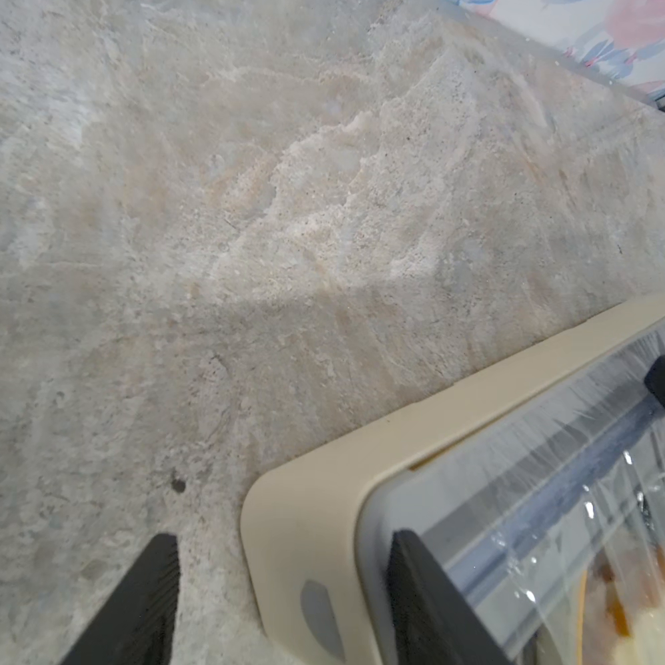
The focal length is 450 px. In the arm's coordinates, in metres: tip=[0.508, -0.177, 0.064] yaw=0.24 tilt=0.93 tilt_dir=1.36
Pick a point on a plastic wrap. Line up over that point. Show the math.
Plastic wrap: at (575, 441)
Going straight down, the gripper lands at: (202, 523)
Gap right in the picture: about 0.103 m
Gap up in the picture: about 0.021 m
Picture right, in the arm's axes = (cos(yaw), sin(yaw)) = (cos(0.24), sin(0.24)) = (0.971, 0.238)
Picture up, in the arm's axes = (-sin(yaw), cos(yaw)) = (-0.238, 0.971)
Move = gap right * picture right + gap up * picture up = 0.103 * (0.971, 0.238) + 0.021 * (-0.238, 0.971) = (0.095, 0.045) m
Goal = tip + move = (0.508, -0.177) + (0.095, 0.045) = (0.603, -0.132) m
Length of the move = sqrt(0.095^2 + 0.045^2) = 0.105 m
Already lined up (within 0.02 m)? 0.105 >= 0.02, so no
